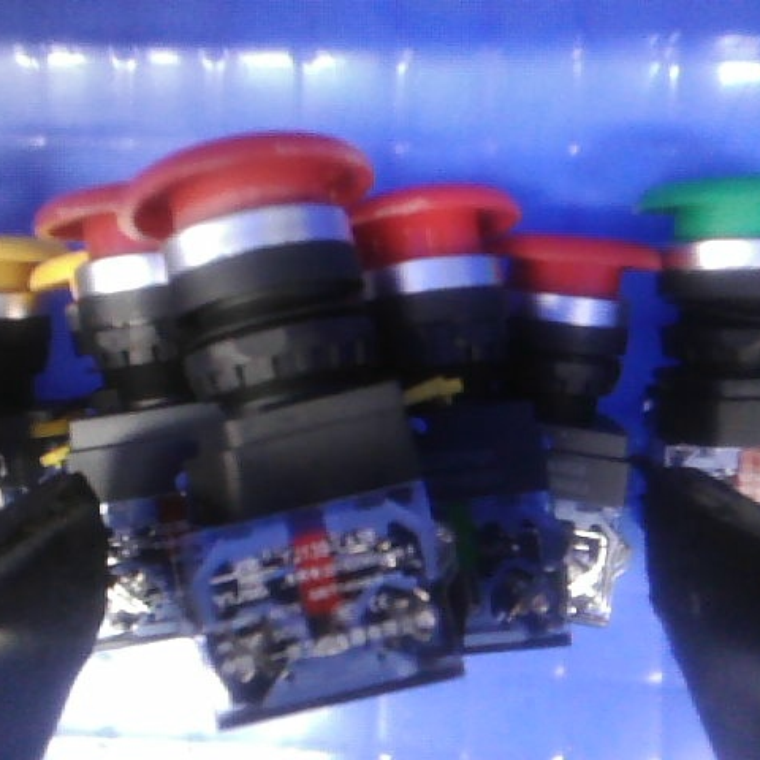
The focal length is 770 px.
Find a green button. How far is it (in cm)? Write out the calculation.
Position in the image: (730, 206)
Opposite edges: (740, 176), (743, 236)
Size in pixels = sqrt((743 - 740)^2 + (236 - 176)^2) = 60 px
Real size ≈ 1.2 cm
Depth = focal length * real size / size in pixels = 770 * 1.2 / 60 = 15.4 cm
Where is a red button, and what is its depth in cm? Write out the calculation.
Position in the image: (425, 220)
Opposite edges: (431, 185), (442, 256)
Size in pixels = sqrt((442 - 431)^2 + (256 - 185)^2) = 72 px
Real size ≈ 1.2 cm
Depth = focal length * real size / size in pixels = 770 * 1.2 / 72 = 12.8 cm
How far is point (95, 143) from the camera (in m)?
0.190
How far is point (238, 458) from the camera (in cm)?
10.2
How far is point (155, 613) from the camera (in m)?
0.131
